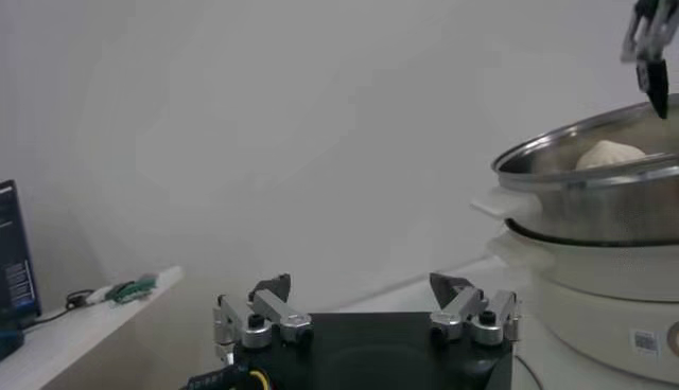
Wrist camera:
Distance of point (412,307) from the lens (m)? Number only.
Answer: 0.605
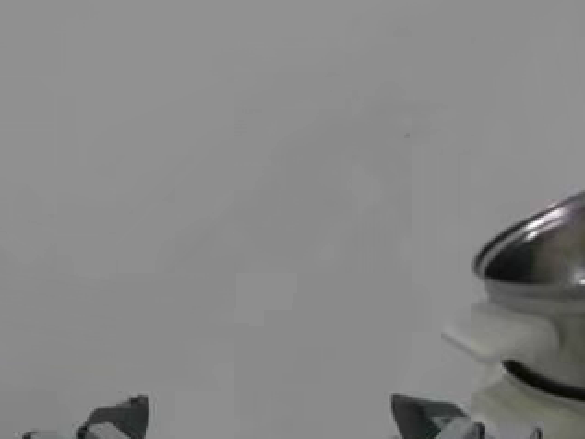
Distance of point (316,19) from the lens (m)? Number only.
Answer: 0.676
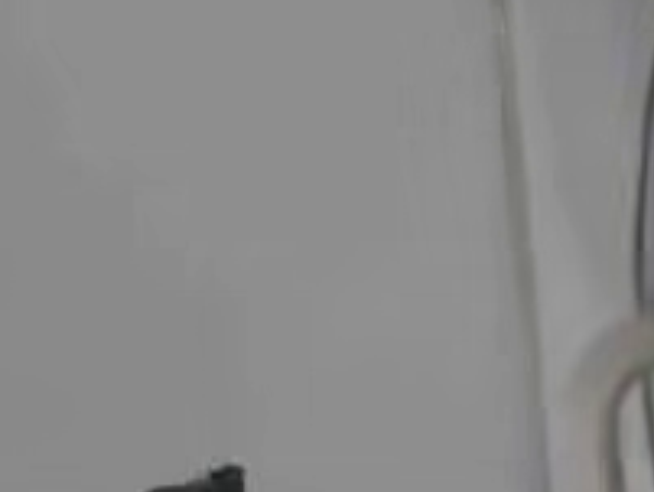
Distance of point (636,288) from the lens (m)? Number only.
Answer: 0.373
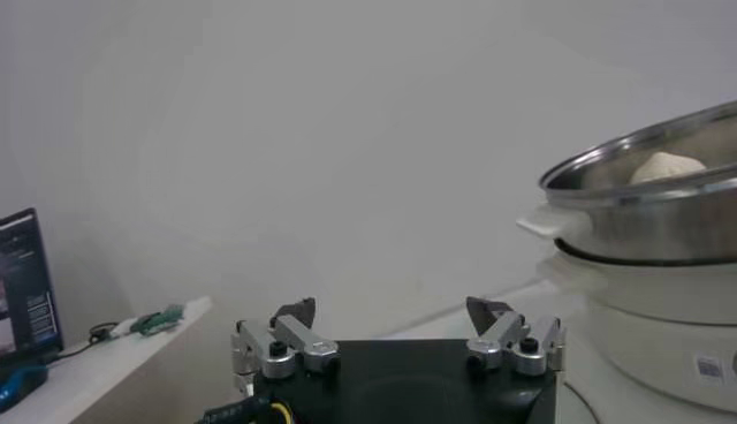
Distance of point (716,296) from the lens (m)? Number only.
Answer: 0.291
